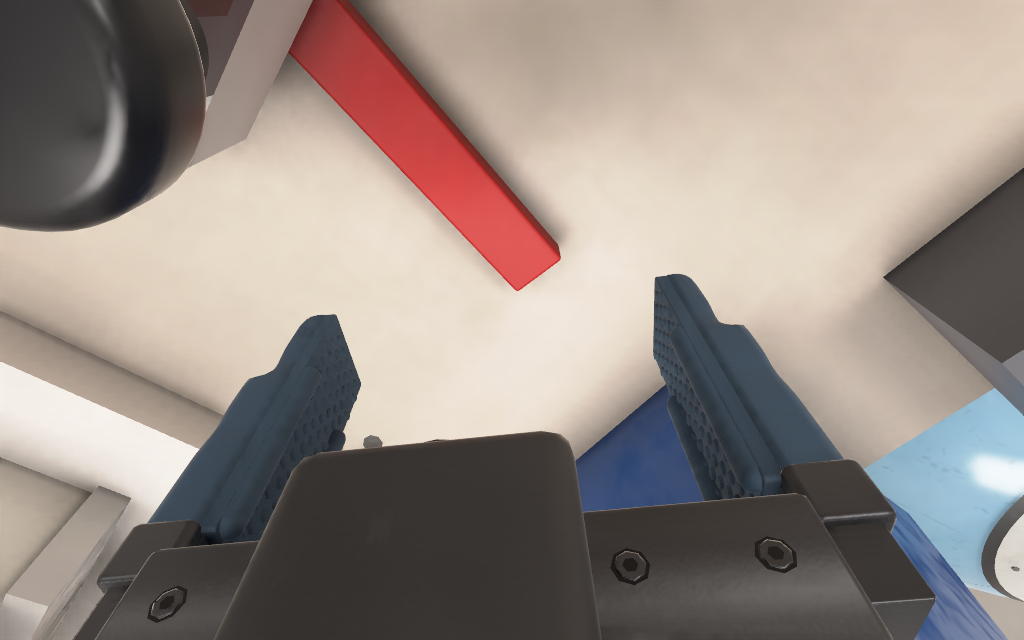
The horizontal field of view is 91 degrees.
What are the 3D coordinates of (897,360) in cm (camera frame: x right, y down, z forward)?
(23.6, 2.5, 31.2)

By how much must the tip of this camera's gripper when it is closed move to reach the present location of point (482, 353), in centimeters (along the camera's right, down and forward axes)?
(-1.4, 1.6, 14.9)

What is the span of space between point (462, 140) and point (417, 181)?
0.028 meters

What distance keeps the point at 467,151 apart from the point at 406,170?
0.096ft

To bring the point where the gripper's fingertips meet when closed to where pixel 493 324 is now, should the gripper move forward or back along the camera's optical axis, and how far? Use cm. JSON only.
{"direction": "forward", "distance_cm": 13.9}

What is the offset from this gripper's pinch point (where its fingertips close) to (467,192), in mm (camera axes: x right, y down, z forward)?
(-17, -64, 79)

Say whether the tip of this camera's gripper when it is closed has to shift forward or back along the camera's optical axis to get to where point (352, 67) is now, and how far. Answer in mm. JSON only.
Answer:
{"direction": "forward", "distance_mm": 52}

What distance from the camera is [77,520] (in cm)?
30.4

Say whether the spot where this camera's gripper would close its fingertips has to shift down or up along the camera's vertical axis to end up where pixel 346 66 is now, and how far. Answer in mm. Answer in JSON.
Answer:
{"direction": "up", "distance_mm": 109}

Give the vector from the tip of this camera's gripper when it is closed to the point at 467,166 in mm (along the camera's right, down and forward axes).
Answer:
(-16, -74, 73)

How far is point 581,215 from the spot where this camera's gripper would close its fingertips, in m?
0.126

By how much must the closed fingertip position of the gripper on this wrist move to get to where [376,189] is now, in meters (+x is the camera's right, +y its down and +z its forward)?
(-0.064, -0.070, 0.097)

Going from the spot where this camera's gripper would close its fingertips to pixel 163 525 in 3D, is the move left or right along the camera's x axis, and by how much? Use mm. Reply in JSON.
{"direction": "left", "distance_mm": 57}

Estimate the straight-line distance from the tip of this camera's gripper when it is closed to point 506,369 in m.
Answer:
0.158

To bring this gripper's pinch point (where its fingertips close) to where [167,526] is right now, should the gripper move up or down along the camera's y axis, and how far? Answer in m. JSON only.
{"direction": "down", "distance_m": 0.032}

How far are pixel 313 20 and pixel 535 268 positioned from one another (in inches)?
5.56

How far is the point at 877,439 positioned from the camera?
13.66 inches

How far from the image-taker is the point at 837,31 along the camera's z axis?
0.220 meters

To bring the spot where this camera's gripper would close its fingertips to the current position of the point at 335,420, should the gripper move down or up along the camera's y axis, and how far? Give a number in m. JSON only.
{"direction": "down", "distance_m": 0.024}

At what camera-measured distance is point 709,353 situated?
114 millimetres
